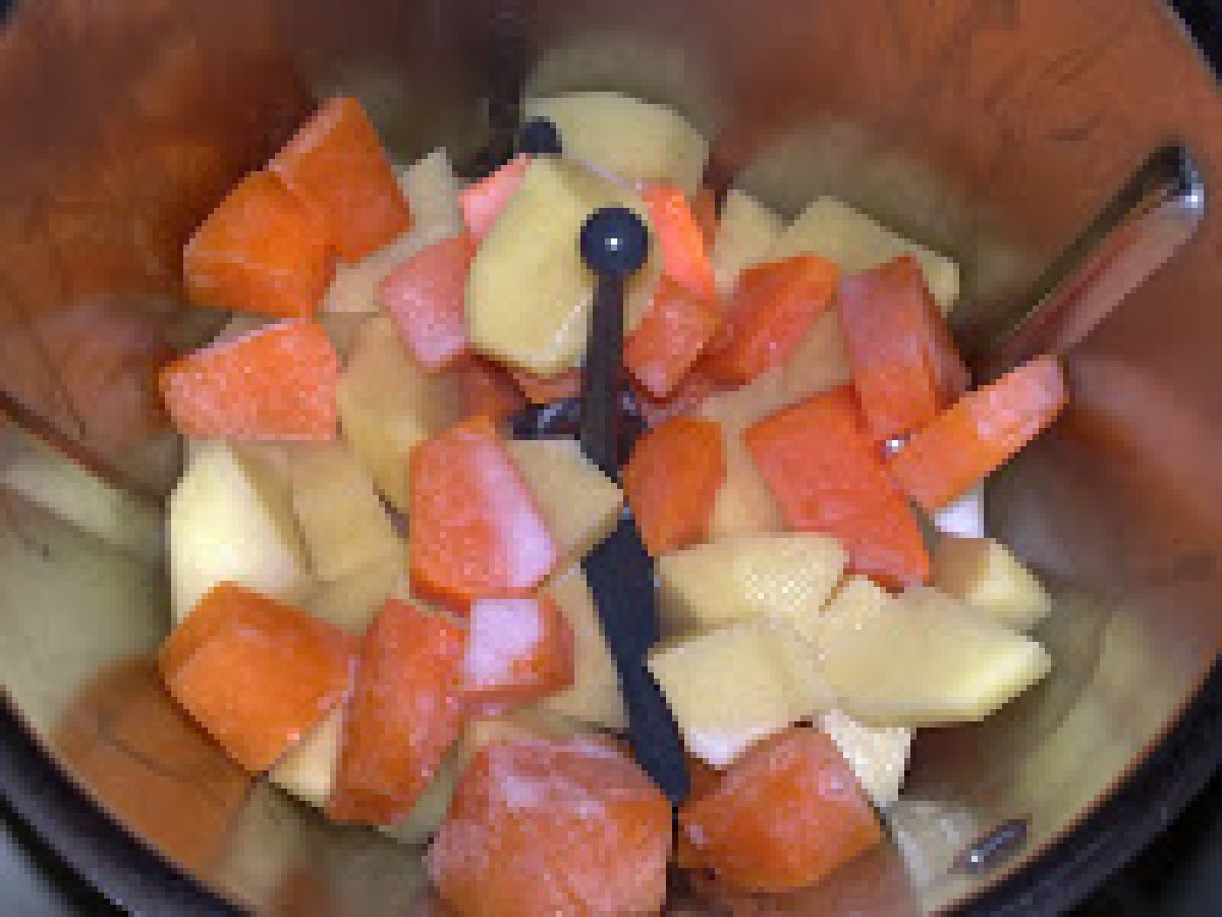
**Question:** What does the cubed potato piece at [921, 658] measure lengthwise, in centimeters?
**Answer:** 3.0 cm, roughly.

**Question:** how long the orange carrot chunk at [398, 714] is, in centimeters?
**Answer:** Estimated 2.8 cm.

**Question:** Depth to the cubed potato piece at [921, 658], please. Use centimeters.
**Answer:** Maybe 25.9 cm.

**Question:** Please estimate how far the orange carrot chunk at [398, 714] lies from the cubed potato piece at [921, 658]. Use centimeters.
**Answer:** I'd say 6.9 cm.

**Question:** Looking at the picture, what's the actual width of the cubed potato piece at [921, 658], in centimeters?
**Answer:** Close to 1.8 cm.

**Question:** Looking at the picture, what's the actual width of the orange carrot chunk at [398, 714], in centimeters?
**Answer:** About 1.5 cm, judging by the image.

